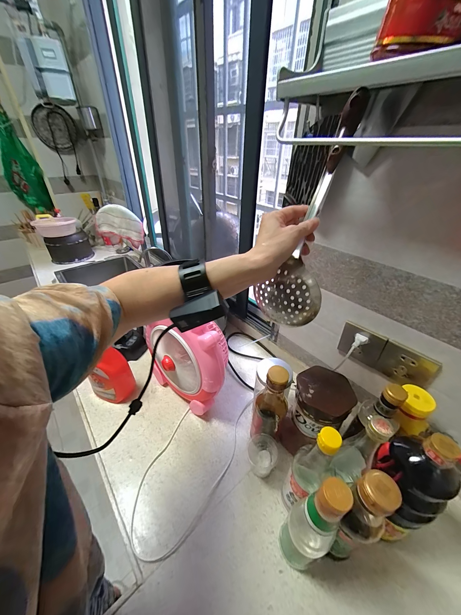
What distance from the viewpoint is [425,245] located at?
0.374 meters

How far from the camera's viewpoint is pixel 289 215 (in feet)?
1.064

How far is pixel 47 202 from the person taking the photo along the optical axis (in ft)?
5.060

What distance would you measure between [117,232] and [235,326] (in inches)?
26.86

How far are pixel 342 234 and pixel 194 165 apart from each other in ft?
4.582

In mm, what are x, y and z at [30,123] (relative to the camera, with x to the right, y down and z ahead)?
(-1070, -981, 1223)

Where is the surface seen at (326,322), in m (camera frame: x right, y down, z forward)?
(0.240, 0.037, 0.571)

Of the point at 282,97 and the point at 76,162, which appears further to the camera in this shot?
the point at 76,162

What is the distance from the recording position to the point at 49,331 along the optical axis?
0.649 feet

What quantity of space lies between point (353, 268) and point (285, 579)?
0.559 m

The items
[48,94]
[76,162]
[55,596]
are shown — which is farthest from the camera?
[76,162]

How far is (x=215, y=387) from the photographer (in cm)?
51.6

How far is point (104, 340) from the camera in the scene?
25.4 centimetres

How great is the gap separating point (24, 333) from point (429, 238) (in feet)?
1.729

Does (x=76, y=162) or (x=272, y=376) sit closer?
(x=272, y=376)

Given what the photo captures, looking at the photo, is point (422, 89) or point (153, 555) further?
point (153, 555)

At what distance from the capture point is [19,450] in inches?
5.95

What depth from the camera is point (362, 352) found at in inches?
20.46

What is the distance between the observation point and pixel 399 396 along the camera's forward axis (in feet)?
1.216

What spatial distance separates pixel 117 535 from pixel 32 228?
177.2 cm

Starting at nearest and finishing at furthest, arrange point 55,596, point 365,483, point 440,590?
point 55,596 < point 365,483 < point 440,590

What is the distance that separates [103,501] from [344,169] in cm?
157.6

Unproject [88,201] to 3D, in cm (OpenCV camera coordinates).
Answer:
(-93.4, -69.7, 151.1)
